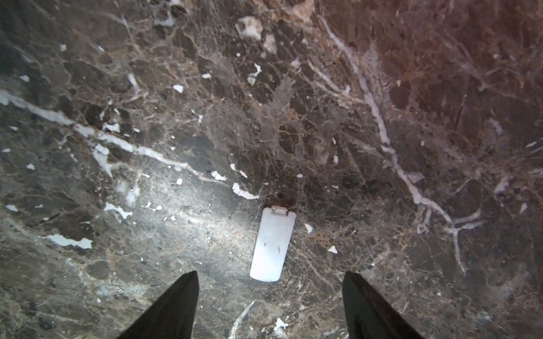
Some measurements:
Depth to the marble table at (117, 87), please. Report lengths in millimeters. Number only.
124
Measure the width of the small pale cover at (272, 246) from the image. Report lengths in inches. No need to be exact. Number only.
1
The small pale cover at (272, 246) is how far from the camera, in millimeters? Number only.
145
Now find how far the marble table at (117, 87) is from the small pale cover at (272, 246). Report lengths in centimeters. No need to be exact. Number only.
15
